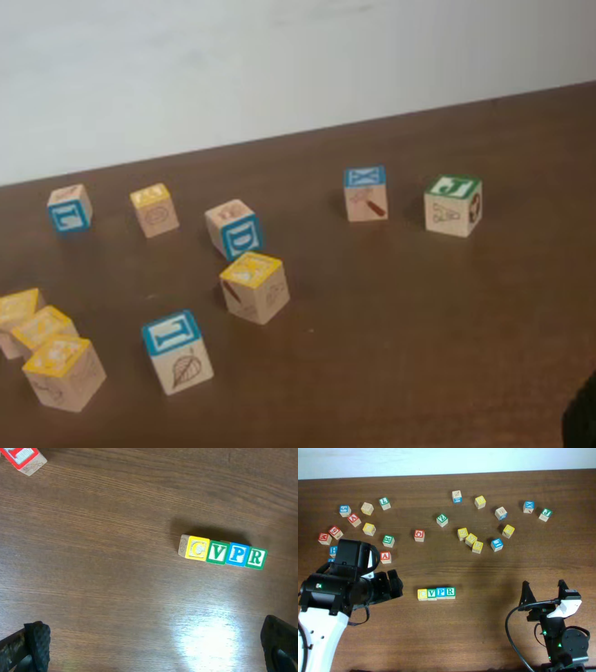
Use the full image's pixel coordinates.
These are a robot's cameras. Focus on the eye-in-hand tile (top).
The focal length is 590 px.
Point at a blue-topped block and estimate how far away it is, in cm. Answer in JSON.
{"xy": [176, 350], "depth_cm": 32.7}
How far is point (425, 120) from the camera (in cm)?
58.4
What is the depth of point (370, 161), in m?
0.53
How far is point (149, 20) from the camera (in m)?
0.57
